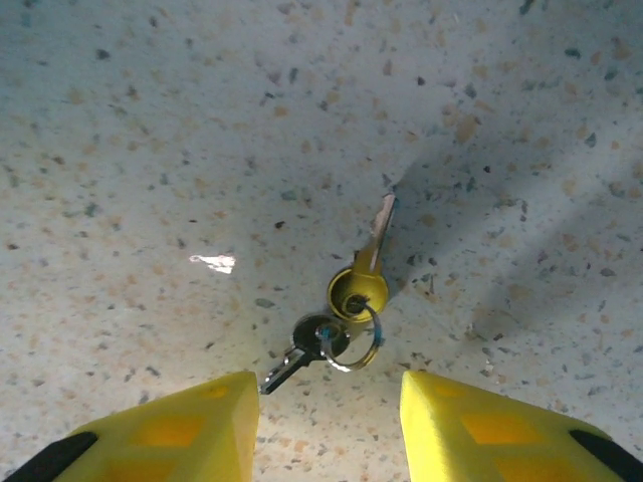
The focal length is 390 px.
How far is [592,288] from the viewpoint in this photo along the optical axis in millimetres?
85

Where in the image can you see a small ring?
(364, 343)

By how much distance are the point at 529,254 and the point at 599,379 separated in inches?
1.41

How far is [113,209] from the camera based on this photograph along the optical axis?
0.094m

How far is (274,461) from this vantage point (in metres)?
0.109

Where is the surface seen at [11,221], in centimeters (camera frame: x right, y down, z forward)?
(-7.8, -0.6, 9.8)

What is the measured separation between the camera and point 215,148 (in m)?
0.087

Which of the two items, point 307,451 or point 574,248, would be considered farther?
point 307,451

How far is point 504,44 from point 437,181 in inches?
1.12

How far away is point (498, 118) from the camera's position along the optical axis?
0.078m

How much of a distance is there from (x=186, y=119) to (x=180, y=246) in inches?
1.16

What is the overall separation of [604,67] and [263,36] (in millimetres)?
66

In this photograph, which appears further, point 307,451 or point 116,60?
point 307,451

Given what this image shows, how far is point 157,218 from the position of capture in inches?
3.66

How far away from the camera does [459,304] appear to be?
0.296 feet

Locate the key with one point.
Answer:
[306,343]

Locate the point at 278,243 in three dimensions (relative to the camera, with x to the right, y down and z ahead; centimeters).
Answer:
(-1.0, 0.0, 9.1)

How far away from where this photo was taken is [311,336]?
0.095 m

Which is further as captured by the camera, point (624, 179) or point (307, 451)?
point (307, 451)
